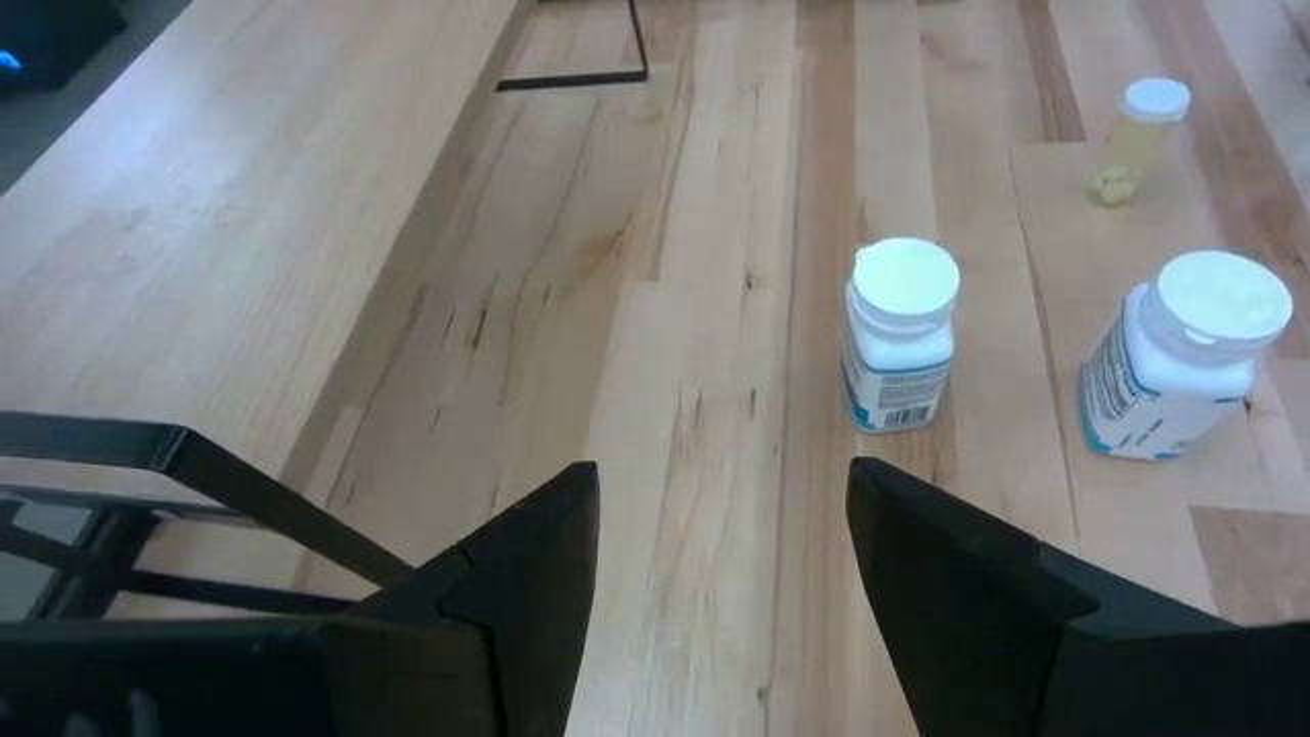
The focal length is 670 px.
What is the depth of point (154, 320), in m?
0.21
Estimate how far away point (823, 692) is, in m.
0.25
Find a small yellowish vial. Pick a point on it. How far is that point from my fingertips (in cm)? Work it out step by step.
Where the fingertips would meet: at (722, 491), depth: about 11.0 cm
Small yellowish vial: at (1157, 99), depth: about 30.8 cm
Ahead = object depth - fingertip depth = 30.8 - 11.0 = 19.8 cm
Right of the fingertips: about 22.3 cm
Down from the fingertips: about -14.9 cm
Distance = sqrt(ahead^2 + right^2 + down^2) = sqrt(19.8^2 + 22.3^2 + (-14.9)^2) = 33.3 cm
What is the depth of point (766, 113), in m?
0.44
